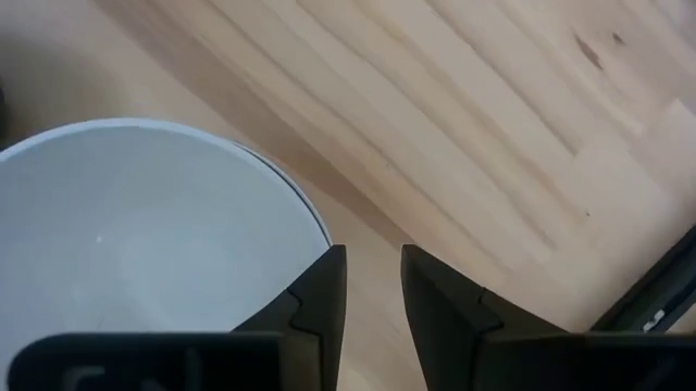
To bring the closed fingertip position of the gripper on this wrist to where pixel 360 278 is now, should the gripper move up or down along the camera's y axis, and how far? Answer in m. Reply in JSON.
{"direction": "down", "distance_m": 0.036}

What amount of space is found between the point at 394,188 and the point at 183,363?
210 mm

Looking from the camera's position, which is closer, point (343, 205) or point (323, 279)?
point (323, 279)

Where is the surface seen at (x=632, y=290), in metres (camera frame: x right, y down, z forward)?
(0.200, 0.064, 0.244)

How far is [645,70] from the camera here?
0.236 metres

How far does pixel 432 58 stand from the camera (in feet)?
0.762

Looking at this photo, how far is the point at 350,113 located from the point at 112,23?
0.164 m

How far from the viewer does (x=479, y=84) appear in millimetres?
234

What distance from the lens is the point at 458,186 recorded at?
0.239m

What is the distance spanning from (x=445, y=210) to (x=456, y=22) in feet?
0.408

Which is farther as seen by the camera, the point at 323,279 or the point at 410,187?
the point at 410,187

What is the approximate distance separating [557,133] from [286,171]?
185mm

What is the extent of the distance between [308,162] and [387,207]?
0.061m

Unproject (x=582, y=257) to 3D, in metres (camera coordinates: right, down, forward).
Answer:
(0.165, 0.042, 0.245)

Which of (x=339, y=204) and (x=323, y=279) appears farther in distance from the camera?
(x=339, y=204)

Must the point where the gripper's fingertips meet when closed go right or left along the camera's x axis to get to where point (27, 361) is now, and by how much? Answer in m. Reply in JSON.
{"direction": "left", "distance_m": 0.043}

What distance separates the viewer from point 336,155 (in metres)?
0.236

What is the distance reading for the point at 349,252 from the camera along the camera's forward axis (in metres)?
0.241

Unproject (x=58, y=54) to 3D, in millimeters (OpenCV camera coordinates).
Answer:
(-186, -93, 226)

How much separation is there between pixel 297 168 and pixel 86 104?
0.144 metres

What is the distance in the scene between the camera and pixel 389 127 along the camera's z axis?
0.235 meters

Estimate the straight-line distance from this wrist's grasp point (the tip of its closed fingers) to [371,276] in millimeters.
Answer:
138

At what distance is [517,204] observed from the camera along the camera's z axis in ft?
0.791

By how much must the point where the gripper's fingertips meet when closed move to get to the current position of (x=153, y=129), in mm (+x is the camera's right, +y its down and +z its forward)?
(-80, -43, 18)

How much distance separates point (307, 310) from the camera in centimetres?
6.6
